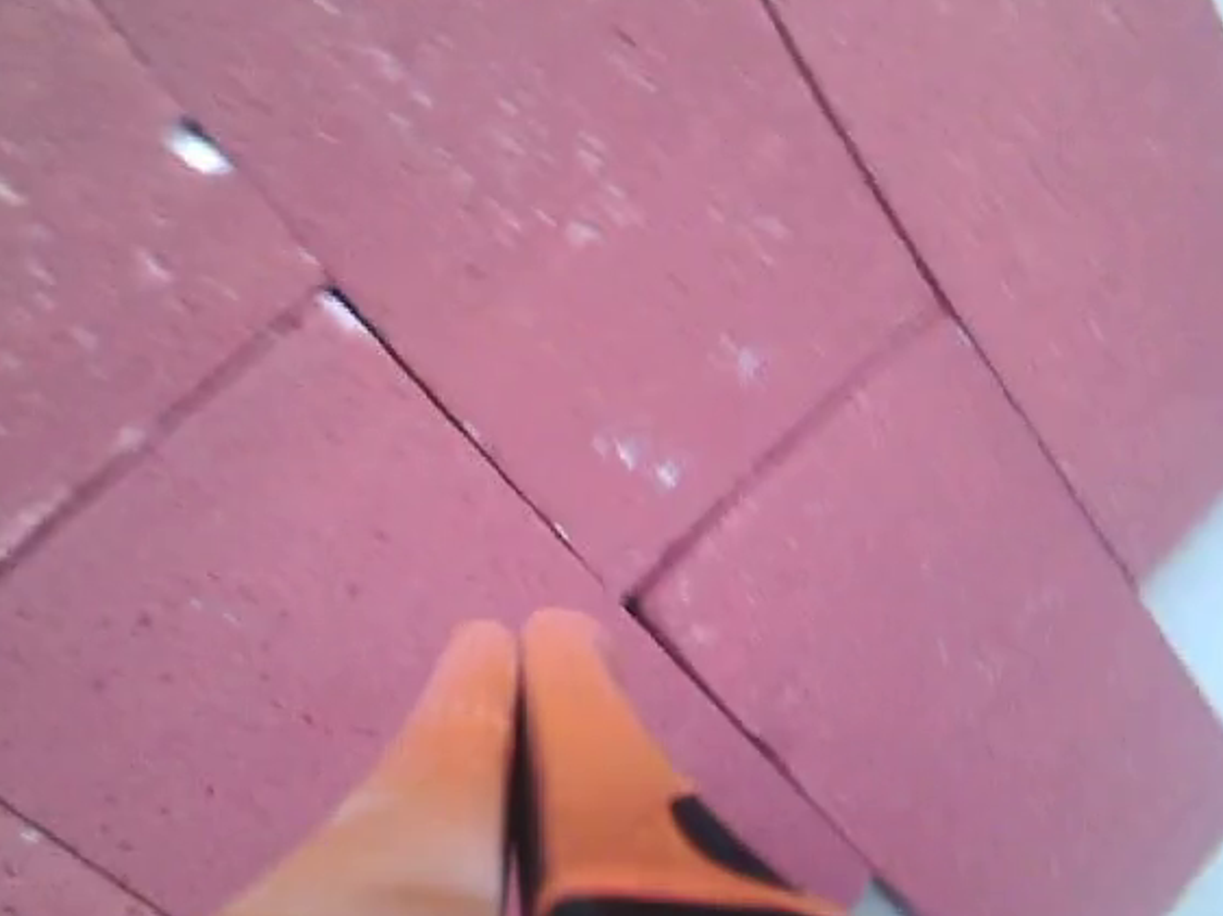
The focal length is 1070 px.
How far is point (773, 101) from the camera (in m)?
0.253
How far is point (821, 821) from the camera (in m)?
0.299
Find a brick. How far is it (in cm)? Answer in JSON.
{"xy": [908, 610], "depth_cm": 29.7}
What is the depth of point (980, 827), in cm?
32.1
